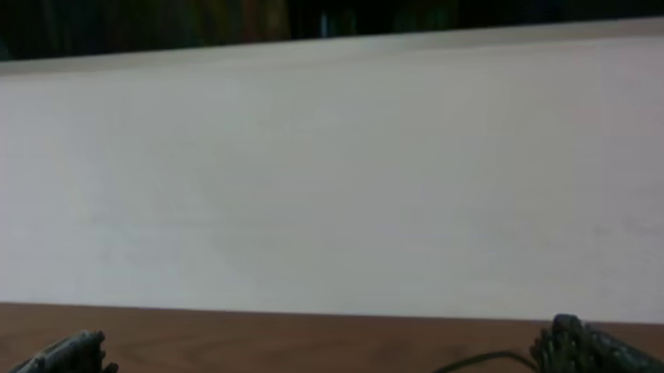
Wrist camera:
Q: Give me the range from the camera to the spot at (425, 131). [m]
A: 0.568 m.
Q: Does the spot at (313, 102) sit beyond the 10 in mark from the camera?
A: Yes.
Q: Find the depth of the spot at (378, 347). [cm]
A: 55.9 cm.
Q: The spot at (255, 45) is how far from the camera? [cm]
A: 58.2 cm.
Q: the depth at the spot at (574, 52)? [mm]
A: 536 mm.
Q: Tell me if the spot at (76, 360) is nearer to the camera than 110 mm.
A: Yes.
